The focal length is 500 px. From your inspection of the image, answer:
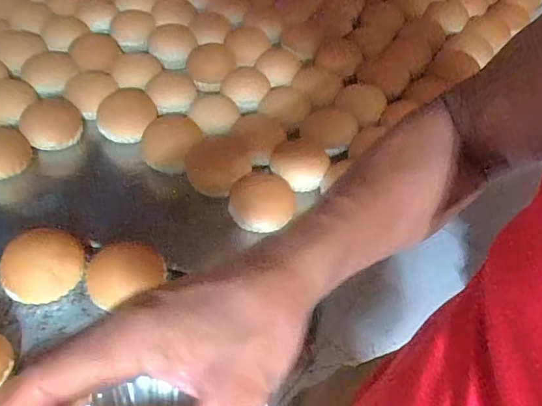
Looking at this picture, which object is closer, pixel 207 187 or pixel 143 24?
pixel 207 187

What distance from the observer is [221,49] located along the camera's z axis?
909 millimetres

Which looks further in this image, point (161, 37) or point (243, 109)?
point (161, 37)

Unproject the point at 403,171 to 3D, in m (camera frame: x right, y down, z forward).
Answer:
(0.084, -0.020, 0.318)

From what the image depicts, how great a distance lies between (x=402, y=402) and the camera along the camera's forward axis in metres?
0.306

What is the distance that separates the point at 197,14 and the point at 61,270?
64.7cm

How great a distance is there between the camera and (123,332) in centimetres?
21.2

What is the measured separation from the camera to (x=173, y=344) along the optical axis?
0.212 m

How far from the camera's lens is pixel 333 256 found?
0.266 meters

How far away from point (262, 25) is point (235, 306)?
89.9 centimetres

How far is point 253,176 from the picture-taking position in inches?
28.88

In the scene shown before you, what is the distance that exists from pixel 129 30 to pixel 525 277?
89.4cm

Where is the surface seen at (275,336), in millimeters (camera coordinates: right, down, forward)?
(2, 60, 224)

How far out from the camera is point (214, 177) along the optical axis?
0.755 meters

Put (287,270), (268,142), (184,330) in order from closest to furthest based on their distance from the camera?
(184,330)
(287,270)
(268,142)

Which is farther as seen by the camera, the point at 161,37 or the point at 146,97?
the point at 161,37

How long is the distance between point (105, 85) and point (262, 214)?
14.16 inches

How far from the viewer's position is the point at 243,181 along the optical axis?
0.711 metres

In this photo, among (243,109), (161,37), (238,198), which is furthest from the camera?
(161,37)

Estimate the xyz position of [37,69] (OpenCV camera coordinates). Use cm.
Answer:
(-38.4, -22.0, 81.0)

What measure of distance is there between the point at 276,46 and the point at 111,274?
1.899 ft

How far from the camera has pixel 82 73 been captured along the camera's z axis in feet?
2.740

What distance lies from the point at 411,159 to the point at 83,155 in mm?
590
